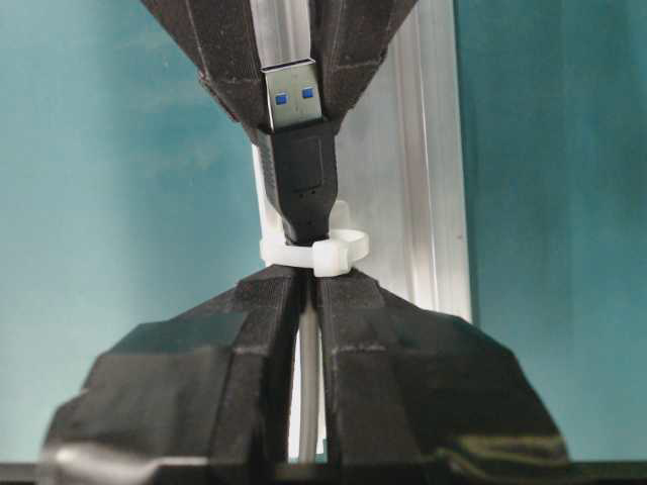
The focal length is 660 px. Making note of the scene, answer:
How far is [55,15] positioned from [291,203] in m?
0.105

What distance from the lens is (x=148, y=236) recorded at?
212mm

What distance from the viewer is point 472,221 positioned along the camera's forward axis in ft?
0.720

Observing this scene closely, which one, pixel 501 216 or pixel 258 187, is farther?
pixel 501 216

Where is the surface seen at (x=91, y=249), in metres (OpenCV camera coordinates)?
(-0.073, -0.001, 0.211)

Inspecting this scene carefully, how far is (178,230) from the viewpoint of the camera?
212 millimetres

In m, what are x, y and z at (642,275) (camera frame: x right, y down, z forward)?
(0.112, 0.008, 0.229)

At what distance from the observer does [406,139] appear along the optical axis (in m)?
0.191

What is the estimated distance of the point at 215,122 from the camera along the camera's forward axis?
0.679 ft

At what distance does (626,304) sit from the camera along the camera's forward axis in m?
0.230

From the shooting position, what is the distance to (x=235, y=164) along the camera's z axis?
0.689 ft

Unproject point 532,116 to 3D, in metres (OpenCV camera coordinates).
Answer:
(0.070, -0.045, 0.216)

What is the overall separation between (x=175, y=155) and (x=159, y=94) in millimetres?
19

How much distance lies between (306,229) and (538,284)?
106 mm

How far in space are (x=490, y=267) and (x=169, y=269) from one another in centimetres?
10.7

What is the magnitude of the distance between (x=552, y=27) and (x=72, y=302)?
0.179 metres

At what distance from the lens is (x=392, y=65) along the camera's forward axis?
0.614ft

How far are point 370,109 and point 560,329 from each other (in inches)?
4.14

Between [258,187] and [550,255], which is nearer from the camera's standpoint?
[258,187]

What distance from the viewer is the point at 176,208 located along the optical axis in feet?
0.692

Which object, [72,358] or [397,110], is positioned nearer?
[397,110]
